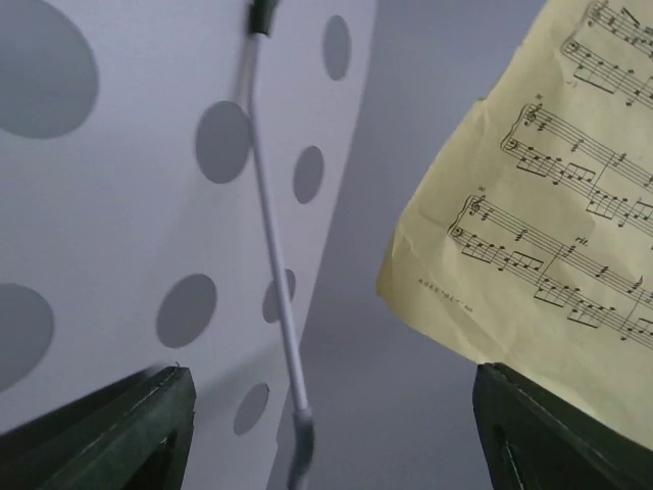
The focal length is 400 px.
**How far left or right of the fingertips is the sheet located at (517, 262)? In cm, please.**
Should be 9.0 centimeters to the right.

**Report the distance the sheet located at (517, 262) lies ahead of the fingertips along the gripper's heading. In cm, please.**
About 9.9 centimeters along the axis.

